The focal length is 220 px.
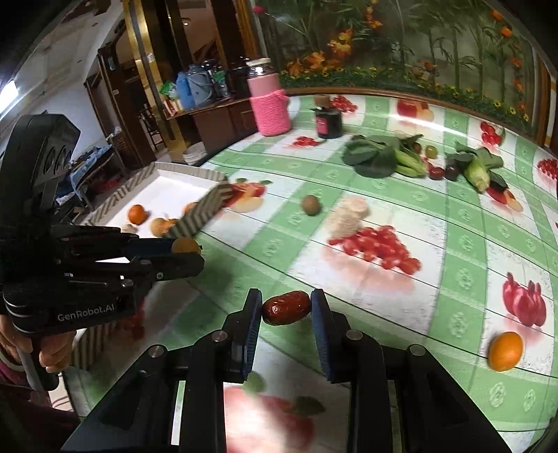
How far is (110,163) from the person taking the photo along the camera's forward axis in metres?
2.68

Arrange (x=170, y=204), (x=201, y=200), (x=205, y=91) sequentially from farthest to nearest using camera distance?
1. (x=205, y=91)
2. (x=170, y=204)
3. (x=201, y=200)

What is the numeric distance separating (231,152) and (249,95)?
1.10m

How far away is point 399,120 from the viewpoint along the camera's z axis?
1.254 ft

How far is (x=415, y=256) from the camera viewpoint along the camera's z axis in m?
0.18

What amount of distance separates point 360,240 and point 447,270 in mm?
95

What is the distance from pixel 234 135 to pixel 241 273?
143.0cm

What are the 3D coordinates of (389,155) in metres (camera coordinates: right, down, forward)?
(0.144, -0.117, 0.255)

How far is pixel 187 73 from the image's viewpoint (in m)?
1.11

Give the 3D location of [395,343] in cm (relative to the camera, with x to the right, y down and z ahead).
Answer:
(8.2, 7.7, 13.1)

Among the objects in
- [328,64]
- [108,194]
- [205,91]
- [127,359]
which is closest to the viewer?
[127,359]

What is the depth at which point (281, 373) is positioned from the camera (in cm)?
13.3

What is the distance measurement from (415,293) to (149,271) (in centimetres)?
19.9

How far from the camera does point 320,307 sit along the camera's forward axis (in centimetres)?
9.5

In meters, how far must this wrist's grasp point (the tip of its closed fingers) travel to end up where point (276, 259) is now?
0.08

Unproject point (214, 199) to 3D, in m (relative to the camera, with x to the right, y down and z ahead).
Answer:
(-0.091, -0.053, 0.266)

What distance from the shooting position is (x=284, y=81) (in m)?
1.10

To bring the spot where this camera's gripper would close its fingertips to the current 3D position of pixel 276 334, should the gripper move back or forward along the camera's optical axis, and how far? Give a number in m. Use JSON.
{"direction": "forward", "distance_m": 0.027}

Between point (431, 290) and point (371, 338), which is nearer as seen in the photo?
point (371, 338)

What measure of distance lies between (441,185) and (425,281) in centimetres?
17.5

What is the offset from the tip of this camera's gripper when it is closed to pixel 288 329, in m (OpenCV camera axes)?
(0.002, 0.033, 0.028)

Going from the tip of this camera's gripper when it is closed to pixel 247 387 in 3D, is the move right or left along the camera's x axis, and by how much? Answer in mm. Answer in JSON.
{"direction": "left", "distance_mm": 28}

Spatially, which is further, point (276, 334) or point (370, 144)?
point (370, 144)

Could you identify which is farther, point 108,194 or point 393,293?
point 108,194

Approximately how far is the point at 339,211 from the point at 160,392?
0.19 metres

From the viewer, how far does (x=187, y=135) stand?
5.839 ft

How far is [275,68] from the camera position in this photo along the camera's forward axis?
1.08 meters
